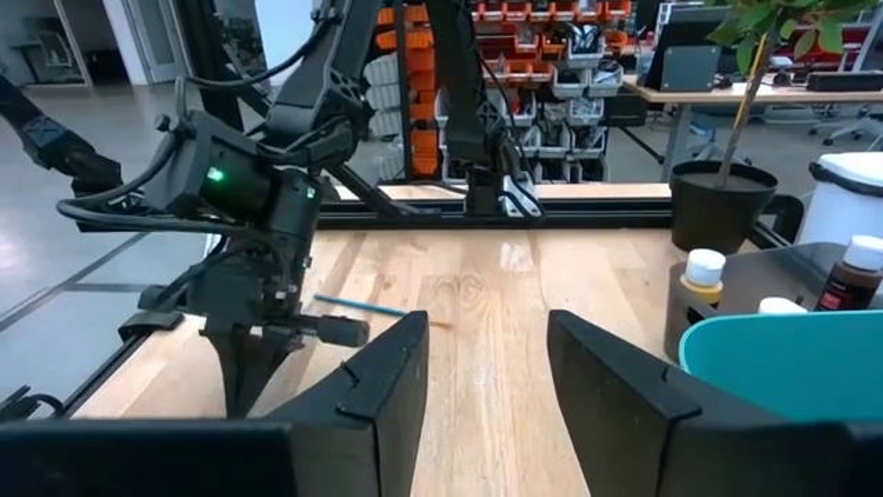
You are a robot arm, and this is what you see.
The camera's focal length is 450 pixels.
Give the distance from the end effector fingertips to the thin blue brush at pixel (362, 305). 40.2 cm.
